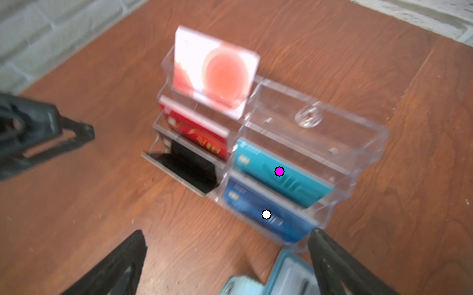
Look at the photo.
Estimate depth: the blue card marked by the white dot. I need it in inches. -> About 6.6 inches.
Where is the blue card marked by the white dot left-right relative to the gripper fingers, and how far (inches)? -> It's 1.6 inches to the right.
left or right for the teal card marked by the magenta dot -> Right, that's it.
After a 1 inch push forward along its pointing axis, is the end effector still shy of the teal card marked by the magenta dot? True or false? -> true
